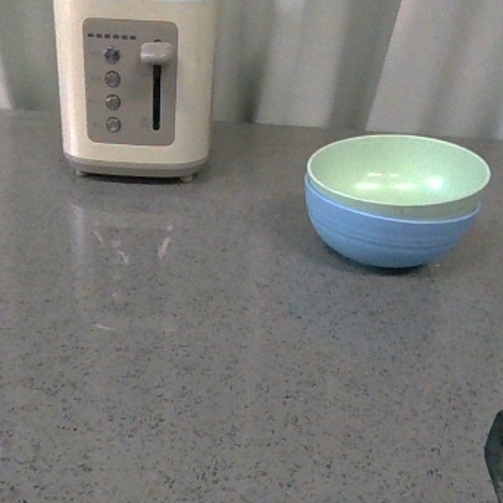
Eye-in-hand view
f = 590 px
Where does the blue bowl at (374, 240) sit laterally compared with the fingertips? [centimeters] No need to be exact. Estimate: 13 centimeters to the right.
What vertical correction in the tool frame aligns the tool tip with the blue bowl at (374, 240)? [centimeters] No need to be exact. It's 10 centimeters down in the gripper's frame.
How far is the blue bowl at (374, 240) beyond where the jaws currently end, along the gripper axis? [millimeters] 311 millimeters or so.
